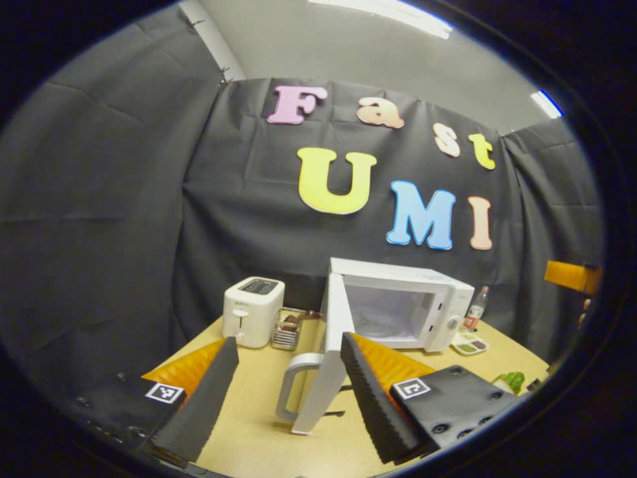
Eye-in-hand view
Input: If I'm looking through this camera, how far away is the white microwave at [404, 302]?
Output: about 660 mm
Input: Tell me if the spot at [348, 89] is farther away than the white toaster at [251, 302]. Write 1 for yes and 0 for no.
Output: 1
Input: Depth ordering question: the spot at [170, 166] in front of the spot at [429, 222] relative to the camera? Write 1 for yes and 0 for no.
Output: 1
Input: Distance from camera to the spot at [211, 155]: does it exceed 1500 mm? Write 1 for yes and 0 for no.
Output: 0
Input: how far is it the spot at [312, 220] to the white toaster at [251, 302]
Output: about 494 mm
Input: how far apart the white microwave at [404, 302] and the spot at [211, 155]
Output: about 1054 mm
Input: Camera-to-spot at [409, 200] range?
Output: about 903 mm
